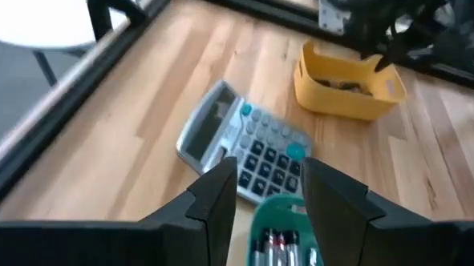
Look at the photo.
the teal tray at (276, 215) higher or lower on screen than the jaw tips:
Lower
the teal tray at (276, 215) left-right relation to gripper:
Right
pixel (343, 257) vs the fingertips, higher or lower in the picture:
Lower
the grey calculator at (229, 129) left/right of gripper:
Left
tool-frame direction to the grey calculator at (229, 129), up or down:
Down
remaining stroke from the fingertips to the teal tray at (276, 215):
10.5 centimetres
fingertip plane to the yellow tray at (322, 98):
25.5 centimetres
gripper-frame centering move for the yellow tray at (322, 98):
Right 9.1 centimetres, then down 3.5 centimetres
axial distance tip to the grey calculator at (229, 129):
18.6 centimetres
